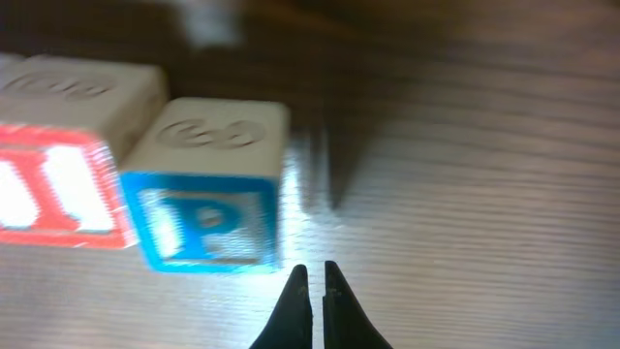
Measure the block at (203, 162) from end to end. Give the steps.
Actual size ~ 4.1 cm
Edges: (197, 271), (207, 99)
Size in the image = sqrt((207 - 197)**2 + (271 - 99)**2) = 172 px
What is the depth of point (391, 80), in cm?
7.8
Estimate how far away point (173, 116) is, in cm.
7.2
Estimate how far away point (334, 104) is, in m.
0.081
